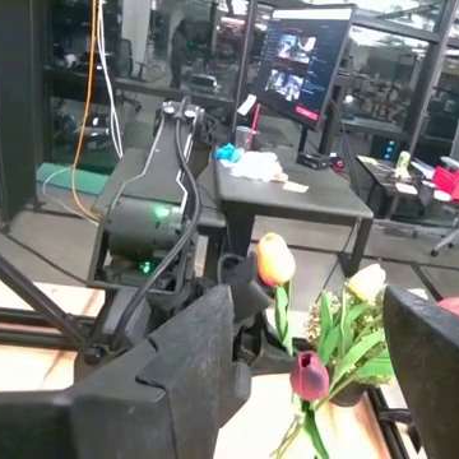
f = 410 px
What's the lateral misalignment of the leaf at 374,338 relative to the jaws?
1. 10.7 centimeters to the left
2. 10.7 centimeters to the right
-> 2. 10.7 centimeters to the right
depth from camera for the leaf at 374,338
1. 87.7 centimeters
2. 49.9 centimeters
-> 2. 49.9 centimeters
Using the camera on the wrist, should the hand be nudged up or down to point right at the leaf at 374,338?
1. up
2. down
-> 2. down
